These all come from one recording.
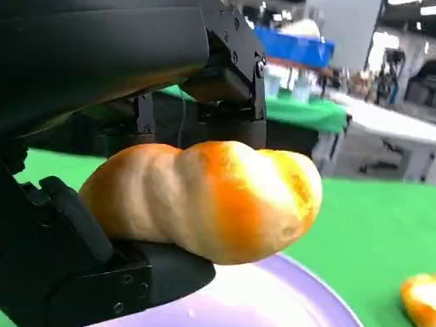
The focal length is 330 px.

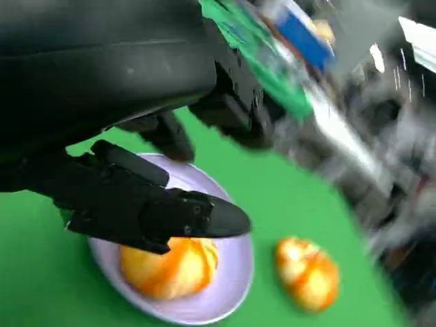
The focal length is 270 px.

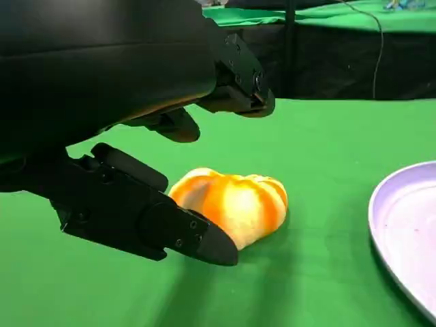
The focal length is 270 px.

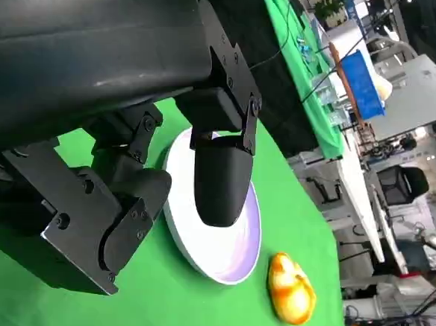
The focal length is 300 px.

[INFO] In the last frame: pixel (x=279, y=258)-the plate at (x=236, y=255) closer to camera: plate at (x=236, y=255)
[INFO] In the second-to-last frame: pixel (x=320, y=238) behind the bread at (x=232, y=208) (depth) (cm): 3.3
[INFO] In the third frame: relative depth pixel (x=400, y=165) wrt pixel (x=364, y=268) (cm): 10.3
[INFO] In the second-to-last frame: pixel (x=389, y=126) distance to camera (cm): 38.1
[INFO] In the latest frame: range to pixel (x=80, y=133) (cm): 25.4
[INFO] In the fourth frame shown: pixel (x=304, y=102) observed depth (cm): 93.6
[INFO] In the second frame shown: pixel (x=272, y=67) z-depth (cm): 88.5
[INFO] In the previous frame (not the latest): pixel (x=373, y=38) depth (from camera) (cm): 67.0
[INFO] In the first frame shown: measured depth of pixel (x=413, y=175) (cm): 107.9
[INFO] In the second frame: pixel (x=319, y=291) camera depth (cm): 32.7
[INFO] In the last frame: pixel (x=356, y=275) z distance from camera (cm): 292.8
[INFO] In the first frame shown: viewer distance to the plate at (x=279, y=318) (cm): 23.3
